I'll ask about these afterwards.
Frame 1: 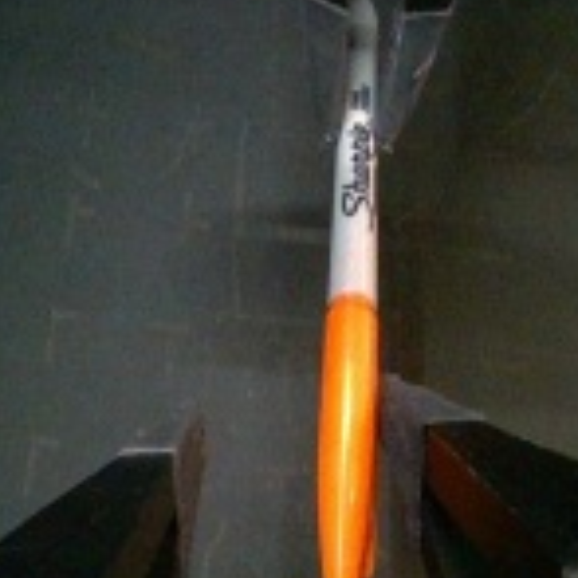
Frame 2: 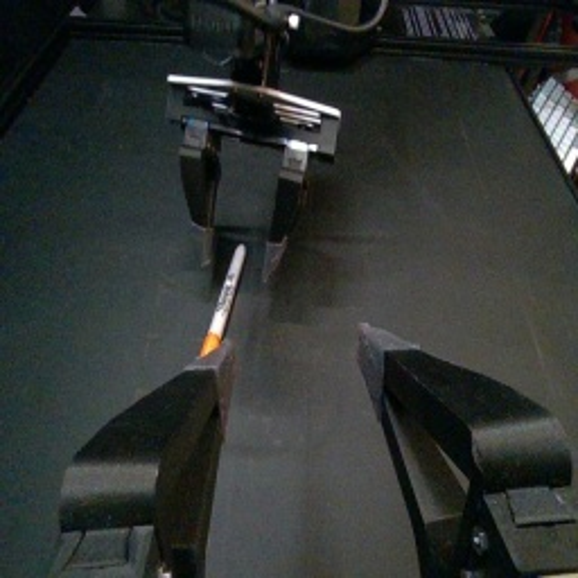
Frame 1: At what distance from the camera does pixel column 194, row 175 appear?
266 millimeters

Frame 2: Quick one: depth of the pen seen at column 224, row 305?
317 millimeters

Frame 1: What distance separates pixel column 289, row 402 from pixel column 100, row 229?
97 millimeters

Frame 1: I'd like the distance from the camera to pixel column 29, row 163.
269 millimeters

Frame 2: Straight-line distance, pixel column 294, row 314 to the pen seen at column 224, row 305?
64 millimeters

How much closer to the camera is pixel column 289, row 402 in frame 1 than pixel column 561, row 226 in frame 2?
161 millimeters

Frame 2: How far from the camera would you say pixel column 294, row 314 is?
326 millimeters

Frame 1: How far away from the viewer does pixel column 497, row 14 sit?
279 millimeters

